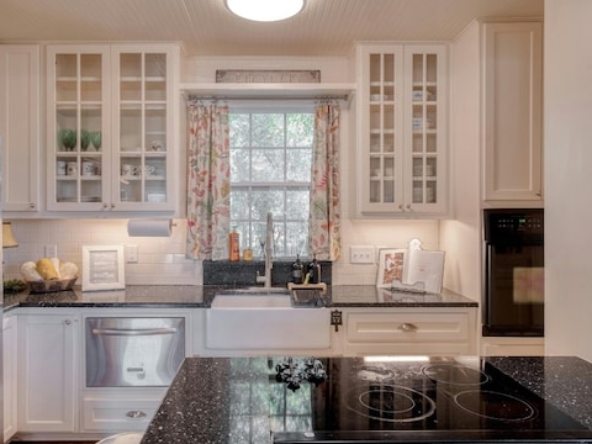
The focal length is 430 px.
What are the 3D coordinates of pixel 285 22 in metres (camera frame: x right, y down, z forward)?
(-0.06, -1.15, 2.49)

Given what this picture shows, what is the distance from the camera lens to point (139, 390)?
244 cm

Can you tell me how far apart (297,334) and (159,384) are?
33.2 inches

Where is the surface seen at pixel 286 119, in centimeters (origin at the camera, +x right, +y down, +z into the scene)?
(-7, -73, 309)

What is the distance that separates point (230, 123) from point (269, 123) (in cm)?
28

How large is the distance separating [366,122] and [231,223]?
114cm

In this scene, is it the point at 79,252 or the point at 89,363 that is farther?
the point at 79,252

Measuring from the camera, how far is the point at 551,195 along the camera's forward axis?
158 centimetres

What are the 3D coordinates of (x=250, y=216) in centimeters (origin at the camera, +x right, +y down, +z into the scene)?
(-33, -4, 309)

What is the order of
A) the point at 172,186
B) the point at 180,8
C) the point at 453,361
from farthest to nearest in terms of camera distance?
1. the point at 172,186
2. the point at 180,8
3. the point at 453,361

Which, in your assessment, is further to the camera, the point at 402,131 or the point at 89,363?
the point at 402,131

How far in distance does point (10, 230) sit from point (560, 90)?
9.93 ft

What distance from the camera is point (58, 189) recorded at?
8.66 ft

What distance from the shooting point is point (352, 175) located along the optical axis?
9.72 ft

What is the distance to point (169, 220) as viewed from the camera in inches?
109

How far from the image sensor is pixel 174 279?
3.00m

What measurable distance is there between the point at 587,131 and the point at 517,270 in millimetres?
1290

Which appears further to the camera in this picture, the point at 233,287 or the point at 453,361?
the point at 233,287

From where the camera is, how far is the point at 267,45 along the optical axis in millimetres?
2786

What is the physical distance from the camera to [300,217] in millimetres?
3118

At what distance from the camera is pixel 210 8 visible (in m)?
2.29

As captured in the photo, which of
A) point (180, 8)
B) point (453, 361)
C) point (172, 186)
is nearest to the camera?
point (453, 361)

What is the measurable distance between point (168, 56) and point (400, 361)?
2269 millimetres
